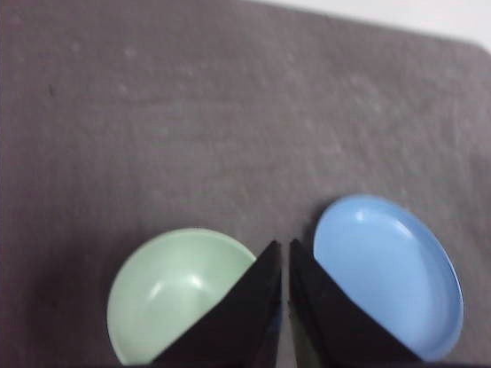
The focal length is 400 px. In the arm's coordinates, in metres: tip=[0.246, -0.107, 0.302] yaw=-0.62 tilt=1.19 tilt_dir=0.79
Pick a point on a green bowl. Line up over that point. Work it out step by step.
Green bowl: at (173, 290)
Going straight down, the gripper lands: below the picture
Error right in the picture ≈ -0.008 m
Error up in the picture ≈ 0.117 m
Picture right, in the arm's axes = (cos(yaw), sin(yaw)) = (cos(-0.62), sin(-0.62)) = (0.814, -0.581)
Picture up, in the arm's axes = (-sin(yaw), cos(yaw)) = (0.581, 0.814)
Move = error right × picture right + error up × picture up = -0.008 × (0.814, -0.581) + 0.117 × (0.581, 0.814) = (0.061, 0.100) m
Goal = tip + move = (0.246, -0.107) + (0.061, 0.100) = (0.307, -0.007) m
Length of the move = √(0.061² + 0.100²) = 0.117 m
Lined up to begin with (within 0.02 m)? 0.117 ≥ 0.02, so no
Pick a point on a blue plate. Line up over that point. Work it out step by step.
Blue plate: at (394, 266)
Going straight down, the gripper lands: below the picture
Error right in the picture ≈ 0.252 m
Error up in the picture ≈ 0.198 m
Picture right, in the arm's axes = (cos(yaw), sin(yaw)) = (cos(-0.62), sin(-0.62)) = (0.814, -0.581)
Picture up, in the arm's axes = (-sin(yaw), cos(yaw)) = (0.581, 0.814)
Move = error right × picture right + error up × picture up = 0.252 × (0.814, -0.581) + 0.198 × (0.581, 0.814) = (0.320, 0.015) m
Goal = tip + move = (0.246, -0.107) + (0.320, 0.015) = (0.566, -0.092) m
Length of the move = √(0.320² + 0.015²) = 0.320 m
Lined up to begin with (within 0.02 m)? 0.320 ≥ 0.02, so no
